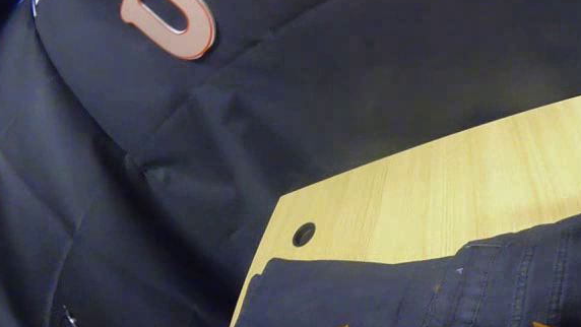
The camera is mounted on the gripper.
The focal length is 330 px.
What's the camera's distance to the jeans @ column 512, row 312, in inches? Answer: That's 6.8 inches.
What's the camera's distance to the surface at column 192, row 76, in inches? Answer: That's 26.2 inches.
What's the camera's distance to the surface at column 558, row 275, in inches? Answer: That's 6.3 inches.
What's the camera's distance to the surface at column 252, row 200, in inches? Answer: That's 35.9 inches.
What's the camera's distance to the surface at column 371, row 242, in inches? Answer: That's 16.7 inches.
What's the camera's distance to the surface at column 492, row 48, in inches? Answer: That's 13.8 inches.
